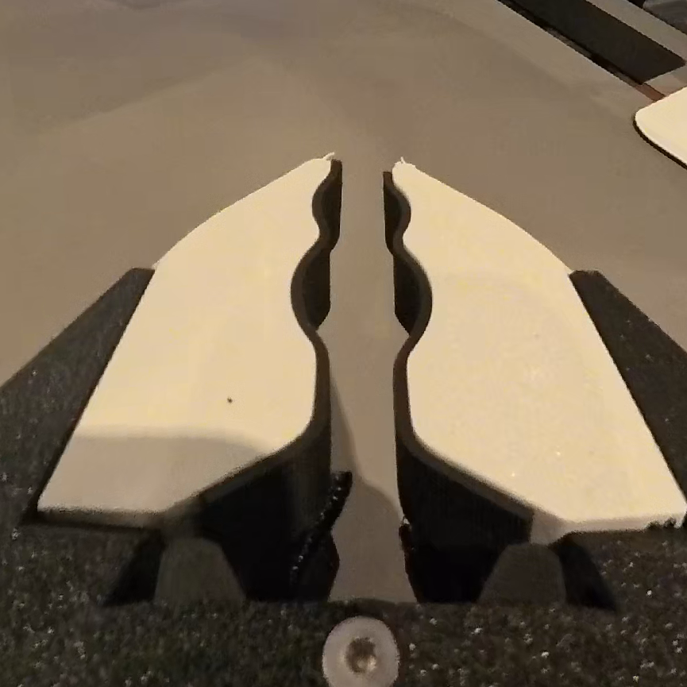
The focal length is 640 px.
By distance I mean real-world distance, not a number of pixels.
Find the distance between the point at [135, 589] and the point at [575, 430].
4.7 centimeters
How much extra depth does the point at [260, 259] have over the point at [64, 446]?
2.3 centimeters
How far into the scene is the point at [575, 430], counting from the camera?
7.3 centimeters
Can you tell me whether the point at [221, 242] or the point at [285, 580] is closer to the camera?
the point at [221, 242]
The point at [135, 589] — depth?
6.5 centimeters
